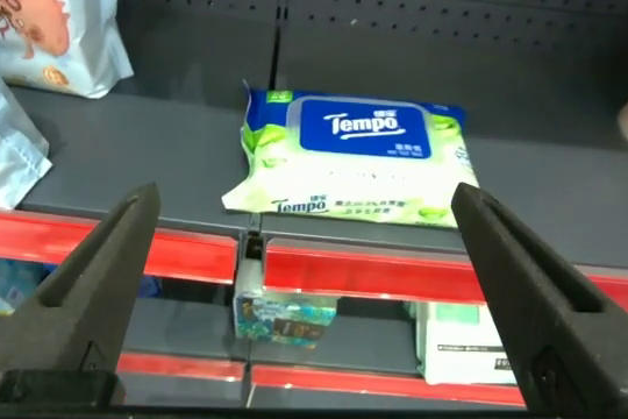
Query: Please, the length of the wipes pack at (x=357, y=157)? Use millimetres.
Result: That's around 172 mm.
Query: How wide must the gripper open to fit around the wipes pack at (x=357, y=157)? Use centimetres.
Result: Roughly 10.0 cm.
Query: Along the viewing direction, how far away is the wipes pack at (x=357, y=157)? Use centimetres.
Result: 27.8 cm.
